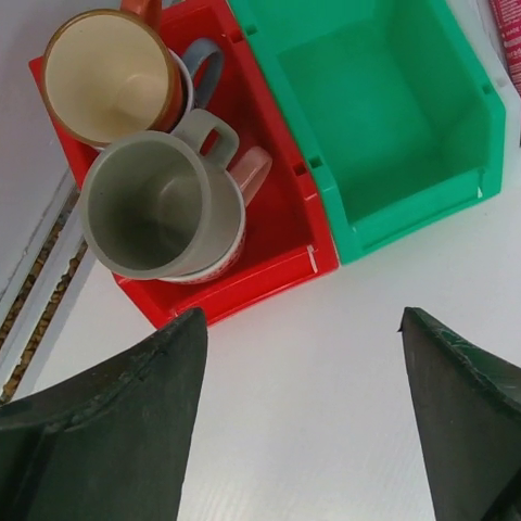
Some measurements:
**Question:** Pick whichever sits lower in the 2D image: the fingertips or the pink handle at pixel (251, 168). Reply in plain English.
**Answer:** In the 2D image, the fingertips appear lower than the pink handle at pixel (251, 168).

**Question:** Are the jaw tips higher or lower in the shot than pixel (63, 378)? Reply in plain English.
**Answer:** In the shot, the jaw tips appear higher than pixel (63, 378).

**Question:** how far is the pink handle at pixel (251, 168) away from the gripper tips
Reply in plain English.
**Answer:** Distance from the fingertips to the pink handle at pixel (251, 168): 139 millimeters.

